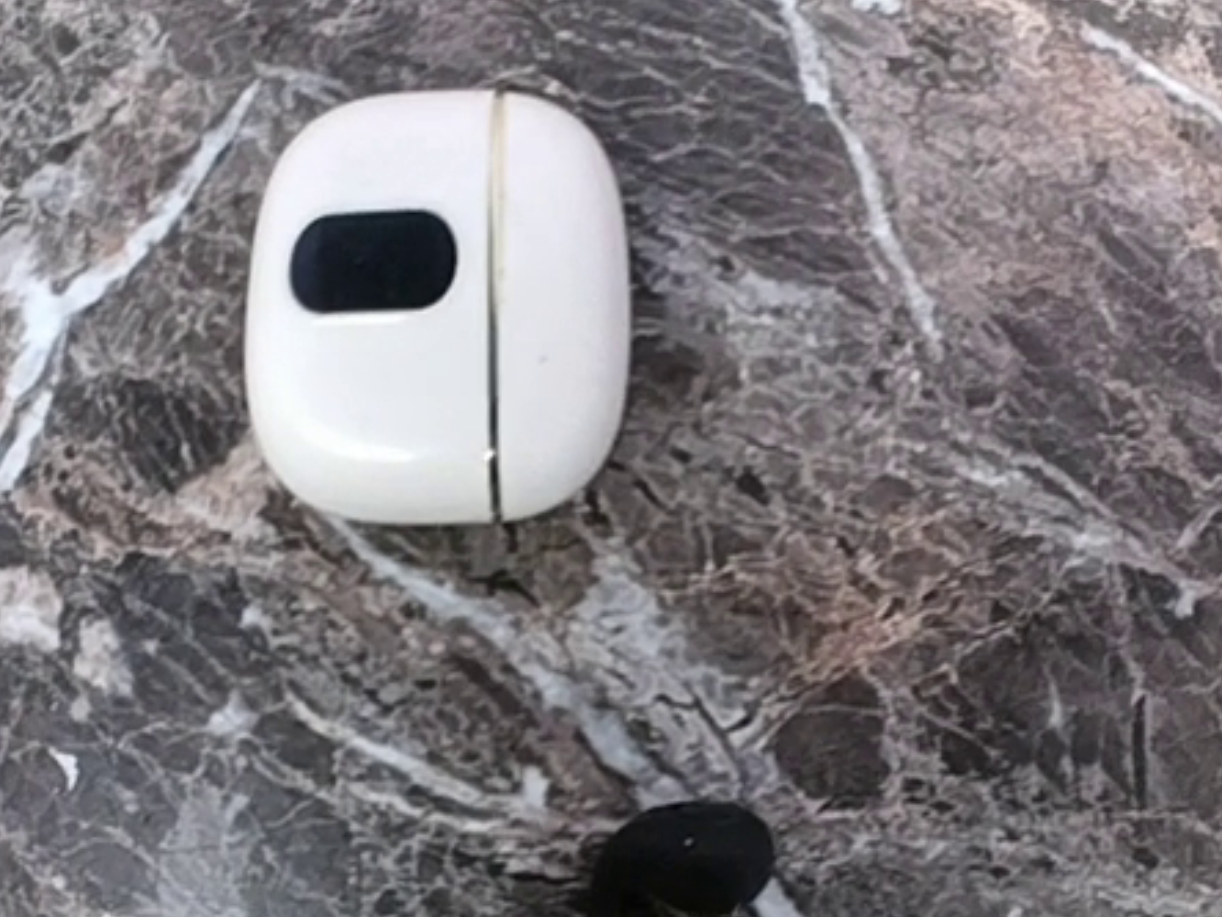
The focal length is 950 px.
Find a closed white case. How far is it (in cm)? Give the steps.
Position in the image: (438, 307)
Endpoints: (246, 307), (628, 307)
Apparent span = 628 - 246 = 382 px
Real span ≈ 4.3 cm
Distance from the camera = focal length * real span / apparent span = 950 * 4.3 / 382 = 10.7 cm
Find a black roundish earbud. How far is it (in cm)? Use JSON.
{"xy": [681, 868], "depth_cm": 11.2}
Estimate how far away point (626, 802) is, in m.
0.114
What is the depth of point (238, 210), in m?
0.124
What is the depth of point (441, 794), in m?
0.113
